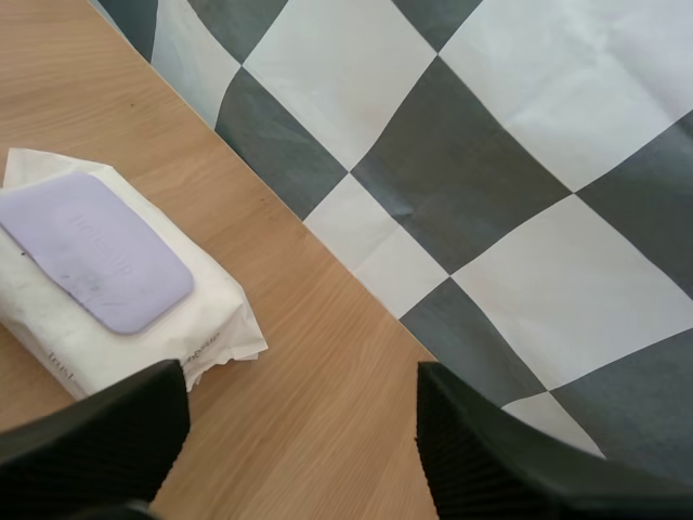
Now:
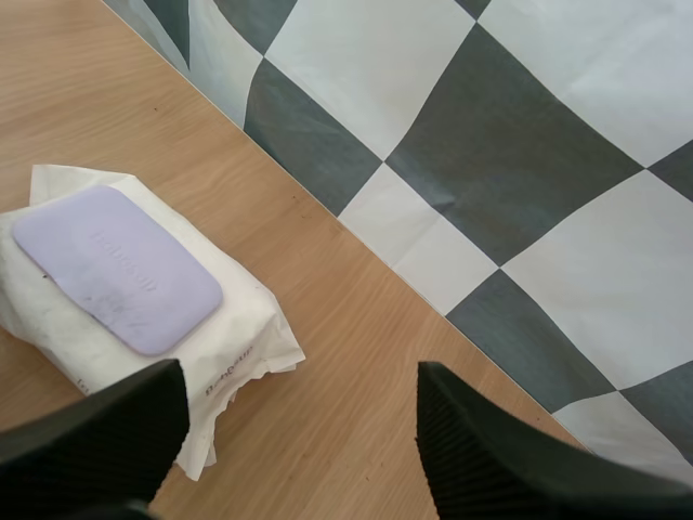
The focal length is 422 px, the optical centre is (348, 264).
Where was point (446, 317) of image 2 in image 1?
[400, 320]
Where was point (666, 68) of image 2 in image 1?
[589, 110]
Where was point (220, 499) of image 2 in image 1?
[179, 478]
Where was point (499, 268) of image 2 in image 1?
[449, 276]
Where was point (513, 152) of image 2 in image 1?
[465, 171]
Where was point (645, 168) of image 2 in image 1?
[573, 193]
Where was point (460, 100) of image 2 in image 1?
[421, 121]
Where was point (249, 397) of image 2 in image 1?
[213, 381]
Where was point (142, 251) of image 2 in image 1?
[119, 237]
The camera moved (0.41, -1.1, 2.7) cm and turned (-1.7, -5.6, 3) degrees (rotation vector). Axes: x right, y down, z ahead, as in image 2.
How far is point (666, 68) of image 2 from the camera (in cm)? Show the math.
Match in image 1: (589, 110)
Lens distortion: small
With the camera's turn undone = (589, 110) rotated by (1.7, 5.6, -3) degrees = (641, 71)
Shift in x = 641 - 666 = -25 px
Pixels from centre = 641 - 348 = 293 px
Depth = (focal length * move right - pixels from centre * move ahead) / shift = (422 * 0.41 - 293 * 2.7) / (-25) = (173.02 - 791.1) / (-25) = -618.08 / (-25) = 24.7 cm
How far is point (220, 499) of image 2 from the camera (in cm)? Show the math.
Match in image 1: (179, 478)
Lens distortion: small
With the camera's turn undone = (179, 478) rotated by (1.7, 5.6, -3) degrees = (238, 463)
Shift in y = 463 - 499 = -36 px
Pixels from centre = 463 - 264 = 199 px
Depth = (focal length * move down - pixels from centre * move ahead) / shift = (422 * (-1.1) - 199 * 2.7) / (-36) = (-464.2 - 537.3) / (-36) = -1001.5 / (-36) = 27.8 cm
